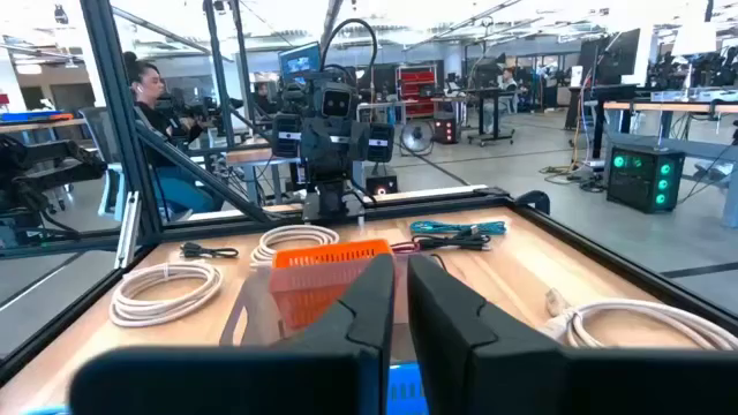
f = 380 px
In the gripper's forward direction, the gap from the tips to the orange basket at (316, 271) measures 27.7 cm.
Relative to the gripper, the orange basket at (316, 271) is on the left.
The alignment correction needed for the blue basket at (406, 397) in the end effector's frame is 1.6 cm to the right and 16.0 cm down.
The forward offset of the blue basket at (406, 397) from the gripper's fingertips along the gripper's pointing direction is 10.0 cm.
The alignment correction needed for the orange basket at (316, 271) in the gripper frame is 6.9 cm to the left and 16.5 cm down.
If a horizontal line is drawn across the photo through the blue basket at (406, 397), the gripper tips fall above it.
